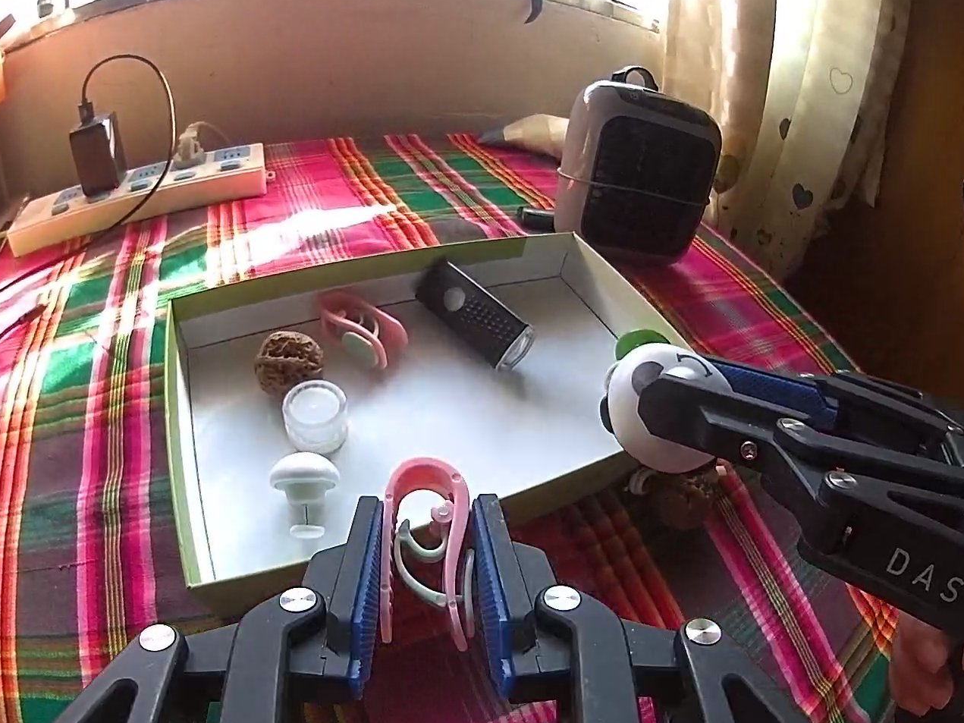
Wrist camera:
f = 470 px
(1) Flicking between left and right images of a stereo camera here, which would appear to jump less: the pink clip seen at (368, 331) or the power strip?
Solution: the power strip
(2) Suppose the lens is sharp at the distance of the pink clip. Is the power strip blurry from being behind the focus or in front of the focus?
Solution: behind the focus
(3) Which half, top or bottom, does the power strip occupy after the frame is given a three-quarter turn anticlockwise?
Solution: top
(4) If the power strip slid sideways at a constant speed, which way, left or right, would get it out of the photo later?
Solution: right
